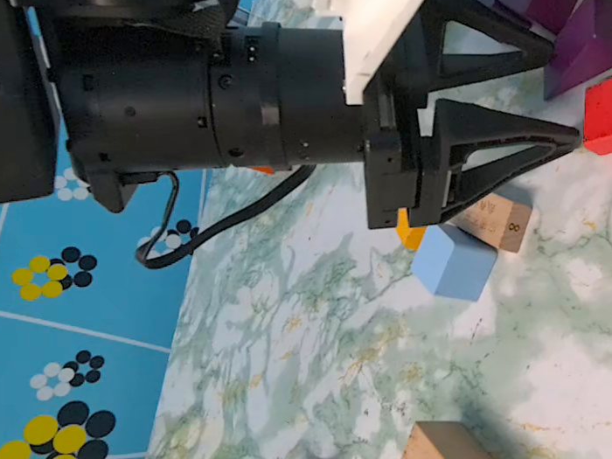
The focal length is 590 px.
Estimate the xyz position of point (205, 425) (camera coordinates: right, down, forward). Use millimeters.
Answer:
(-76, 162, 613)

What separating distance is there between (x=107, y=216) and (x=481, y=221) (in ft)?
2.009

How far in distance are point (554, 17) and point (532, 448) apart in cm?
20.8

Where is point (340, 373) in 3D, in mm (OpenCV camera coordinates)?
(26, 90, 423)

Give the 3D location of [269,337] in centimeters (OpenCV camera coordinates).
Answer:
(-2.2, 8.1, 53.9)

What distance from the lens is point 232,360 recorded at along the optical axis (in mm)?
595

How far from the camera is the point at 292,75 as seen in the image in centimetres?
26.8

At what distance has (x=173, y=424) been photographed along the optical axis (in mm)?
690

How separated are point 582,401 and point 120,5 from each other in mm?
230

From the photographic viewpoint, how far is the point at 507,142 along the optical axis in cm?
25.6

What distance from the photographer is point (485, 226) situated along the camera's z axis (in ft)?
0.983

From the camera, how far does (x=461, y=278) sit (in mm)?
304

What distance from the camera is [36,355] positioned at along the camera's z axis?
794 mm

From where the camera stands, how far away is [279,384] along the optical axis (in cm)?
50.1

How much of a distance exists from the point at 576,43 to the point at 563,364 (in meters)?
0.145

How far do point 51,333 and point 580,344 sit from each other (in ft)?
2.196

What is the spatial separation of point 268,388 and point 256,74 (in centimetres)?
30.2

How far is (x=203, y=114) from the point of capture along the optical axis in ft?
0.893
